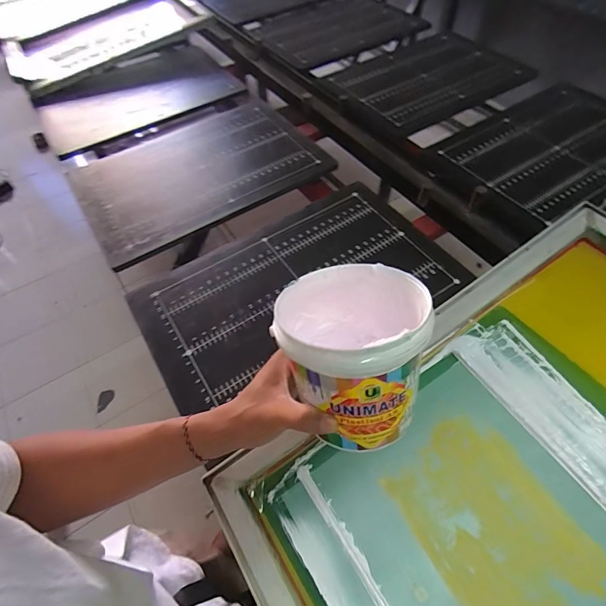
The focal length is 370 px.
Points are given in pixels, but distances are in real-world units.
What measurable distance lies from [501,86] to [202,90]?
86.4 centimetres

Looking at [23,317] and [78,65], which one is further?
[23,317]

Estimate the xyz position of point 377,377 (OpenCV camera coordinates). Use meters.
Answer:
(0.054, 0.055, 0.272)

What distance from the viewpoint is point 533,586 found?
372 millimetres

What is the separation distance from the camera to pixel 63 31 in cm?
120.5

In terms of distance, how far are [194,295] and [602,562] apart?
2.239 feet

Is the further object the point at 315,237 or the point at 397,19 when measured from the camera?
the point at 397,19

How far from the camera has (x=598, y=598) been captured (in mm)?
361

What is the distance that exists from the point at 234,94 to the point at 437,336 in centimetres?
97.8

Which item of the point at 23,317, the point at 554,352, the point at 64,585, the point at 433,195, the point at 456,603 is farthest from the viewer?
the point at 23,317

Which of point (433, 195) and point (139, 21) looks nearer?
point (433, 195)

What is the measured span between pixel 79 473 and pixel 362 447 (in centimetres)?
26.4

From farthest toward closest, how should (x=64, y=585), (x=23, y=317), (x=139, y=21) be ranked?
(x=23, y=317)
(x=139, y=21)
(x=64, y=585)

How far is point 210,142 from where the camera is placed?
994mm

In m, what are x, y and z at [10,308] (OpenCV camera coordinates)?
(-1.334, 0.026, 1.695)

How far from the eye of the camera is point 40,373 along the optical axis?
4.953 feet

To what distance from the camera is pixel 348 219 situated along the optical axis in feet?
2.674

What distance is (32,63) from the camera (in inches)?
54.70

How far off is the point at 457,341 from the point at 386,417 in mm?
248

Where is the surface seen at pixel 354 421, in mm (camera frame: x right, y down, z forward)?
(41, 96, 300)

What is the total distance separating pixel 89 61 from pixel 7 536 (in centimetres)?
147.5

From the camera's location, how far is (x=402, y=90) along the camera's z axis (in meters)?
1.045

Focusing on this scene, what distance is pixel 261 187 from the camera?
2.891ft
